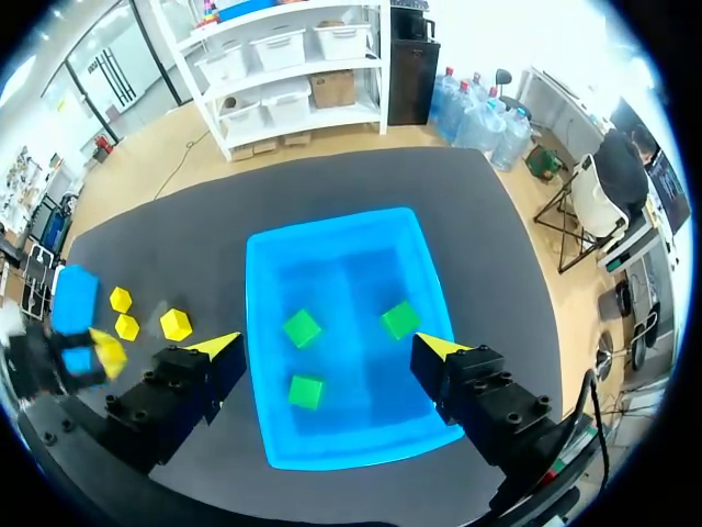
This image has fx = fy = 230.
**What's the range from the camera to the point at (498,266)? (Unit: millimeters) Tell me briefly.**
Approximately 260 millimetres.

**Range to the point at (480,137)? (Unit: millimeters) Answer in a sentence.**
It's roughly 1010 millimetres from the lens.

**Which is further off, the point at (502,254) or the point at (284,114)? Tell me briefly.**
Probably the point at (284,114).

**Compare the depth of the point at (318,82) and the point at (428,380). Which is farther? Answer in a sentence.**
The more distant is the point at (318,82).

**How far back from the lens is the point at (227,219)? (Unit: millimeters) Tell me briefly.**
Around 326 millimetres.

